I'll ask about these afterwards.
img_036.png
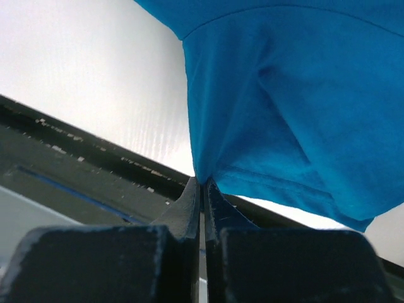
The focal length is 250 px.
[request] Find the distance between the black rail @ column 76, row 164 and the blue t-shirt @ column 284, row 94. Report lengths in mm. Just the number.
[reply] 215
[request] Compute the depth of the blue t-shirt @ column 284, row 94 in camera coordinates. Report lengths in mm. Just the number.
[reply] 149
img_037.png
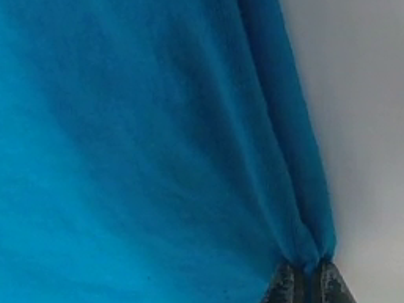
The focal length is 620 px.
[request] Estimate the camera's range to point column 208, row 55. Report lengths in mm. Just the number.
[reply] 134
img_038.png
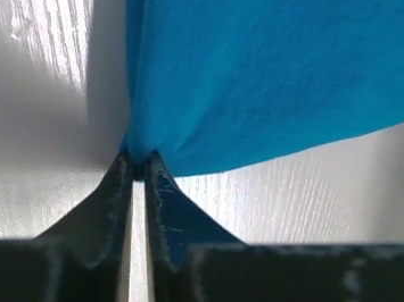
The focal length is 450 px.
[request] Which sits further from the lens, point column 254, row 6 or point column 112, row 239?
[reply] point column 254, row 6
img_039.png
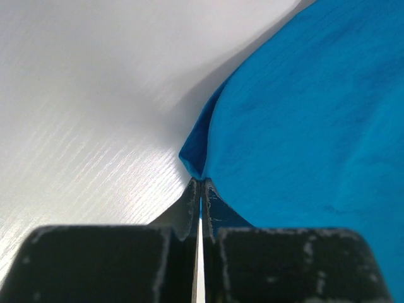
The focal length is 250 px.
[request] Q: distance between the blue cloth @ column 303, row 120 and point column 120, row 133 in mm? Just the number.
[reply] 142
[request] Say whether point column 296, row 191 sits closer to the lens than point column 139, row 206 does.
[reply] no
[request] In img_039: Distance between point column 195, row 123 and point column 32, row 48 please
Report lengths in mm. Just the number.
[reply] 103
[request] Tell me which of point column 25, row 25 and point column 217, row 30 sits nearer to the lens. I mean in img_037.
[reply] point column 217, row 30
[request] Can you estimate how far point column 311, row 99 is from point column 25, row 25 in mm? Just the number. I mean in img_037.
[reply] 70
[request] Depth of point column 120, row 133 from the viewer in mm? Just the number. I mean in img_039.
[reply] 162
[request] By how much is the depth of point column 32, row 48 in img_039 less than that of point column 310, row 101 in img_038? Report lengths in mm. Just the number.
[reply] 63
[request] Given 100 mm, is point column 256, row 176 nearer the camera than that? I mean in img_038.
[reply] no
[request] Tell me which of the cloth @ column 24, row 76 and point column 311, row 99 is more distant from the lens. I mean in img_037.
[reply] cloth @ column 24, row 76
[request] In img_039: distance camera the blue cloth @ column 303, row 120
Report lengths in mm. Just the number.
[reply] 200
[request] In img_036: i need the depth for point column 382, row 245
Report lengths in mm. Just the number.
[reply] 203
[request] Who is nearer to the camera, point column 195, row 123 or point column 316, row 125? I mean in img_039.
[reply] point column 195, row 123
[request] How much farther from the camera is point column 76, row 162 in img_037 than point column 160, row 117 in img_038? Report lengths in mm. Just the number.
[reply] 26
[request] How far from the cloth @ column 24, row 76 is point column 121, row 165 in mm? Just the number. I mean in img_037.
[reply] 32
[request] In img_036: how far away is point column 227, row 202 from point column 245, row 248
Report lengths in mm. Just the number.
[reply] 68
